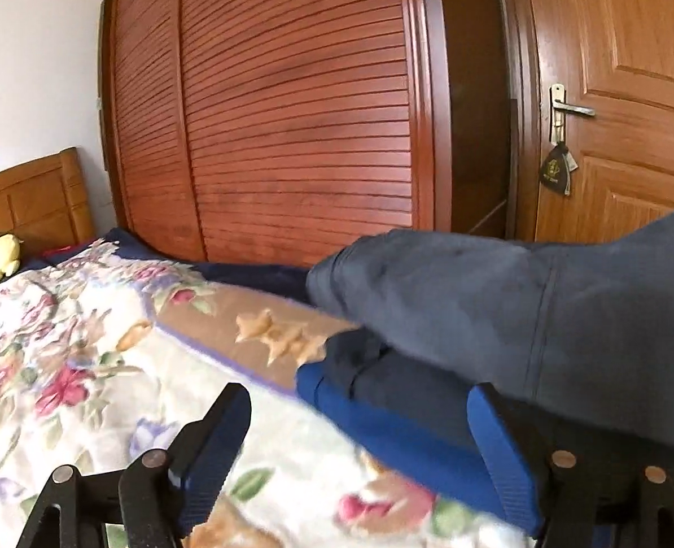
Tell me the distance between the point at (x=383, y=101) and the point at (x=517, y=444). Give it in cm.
~51.6 centimeters
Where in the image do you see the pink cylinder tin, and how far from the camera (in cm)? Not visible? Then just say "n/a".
n/a
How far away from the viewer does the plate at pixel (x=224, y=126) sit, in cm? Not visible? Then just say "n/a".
n/a
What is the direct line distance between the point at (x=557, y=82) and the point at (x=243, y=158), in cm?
Roughly 80.3 centimeters in a straight line.
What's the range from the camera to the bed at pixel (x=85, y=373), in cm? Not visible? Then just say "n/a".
46.7 centimeters from the camera.
